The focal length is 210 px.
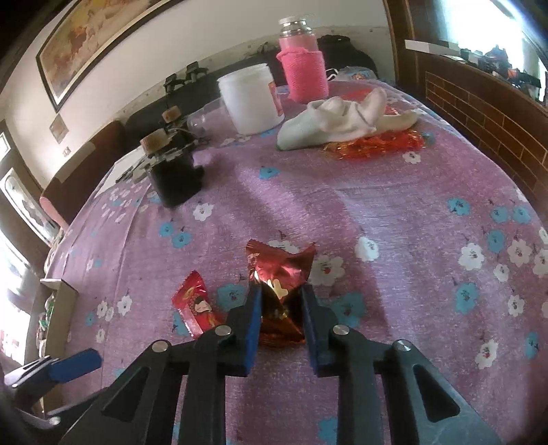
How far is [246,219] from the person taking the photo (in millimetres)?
183

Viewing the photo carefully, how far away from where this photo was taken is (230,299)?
0.14m

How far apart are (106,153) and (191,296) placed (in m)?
1.74

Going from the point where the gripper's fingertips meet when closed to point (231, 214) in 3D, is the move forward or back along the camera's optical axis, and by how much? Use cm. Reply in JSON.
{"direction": "forward", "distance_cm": 6.4}

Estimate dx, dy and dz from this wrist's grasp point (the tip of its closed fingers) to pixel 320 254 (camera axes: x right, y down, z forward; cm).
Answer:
(2.7, -2.3, 1.5)

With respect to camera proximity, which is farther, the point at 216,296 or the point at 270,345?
the point at 216,296

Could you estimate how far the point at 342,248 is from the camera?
0.444ft

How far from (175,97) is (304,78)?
49.31 inches

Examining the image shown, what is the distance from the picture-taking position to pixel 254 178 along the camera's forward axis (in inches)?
7.82

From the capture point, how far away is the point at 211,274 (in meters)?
0.16

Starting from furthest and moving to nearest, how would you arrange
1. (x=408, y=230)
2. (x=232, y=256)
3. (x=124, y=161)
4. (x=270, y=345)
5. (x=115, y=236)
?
(x=124, y=161), (x=115, y=236), (x=232, y=256), (x=408, y=230), (x=270, y=345)

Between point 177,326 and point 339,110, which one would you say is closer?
point 177,326

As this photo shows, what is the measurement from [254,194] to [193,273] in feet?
0.30

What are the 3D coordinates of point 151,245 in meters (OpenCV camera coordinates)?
(-0.141, 0.011, 0.202)

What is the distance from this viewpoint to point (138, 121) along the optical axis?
113.6 centimetres

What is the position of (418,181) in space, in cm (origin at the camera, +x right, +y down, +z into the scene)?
(12.7, -4.9, 15.7)

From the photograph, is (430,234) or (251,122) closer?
(430,234)

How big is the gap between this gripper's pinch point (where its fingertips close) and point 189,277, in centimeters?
6.9

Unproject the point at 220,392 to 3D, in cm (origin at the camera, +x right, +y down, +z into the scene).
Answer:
(-1.9, 5.1, 5.2)

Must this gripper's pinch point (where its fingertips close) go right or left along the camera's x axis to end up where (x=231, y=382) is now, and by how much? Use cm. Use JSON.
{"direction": "left", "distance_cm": 3.0}

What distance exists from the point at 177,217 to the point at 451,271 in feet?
0.85

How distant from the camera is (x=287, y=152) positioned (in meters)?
0.22

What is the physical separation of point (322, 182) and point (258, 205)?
0.199 ft

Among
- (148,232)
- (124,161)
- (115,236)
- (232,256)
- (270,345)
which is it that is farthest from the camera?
(124,161)

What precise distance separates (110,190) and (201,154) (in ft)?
1.10

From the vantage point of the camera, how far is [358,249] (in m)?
0.13

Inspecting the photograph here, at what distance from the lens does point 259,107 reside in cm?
26.8
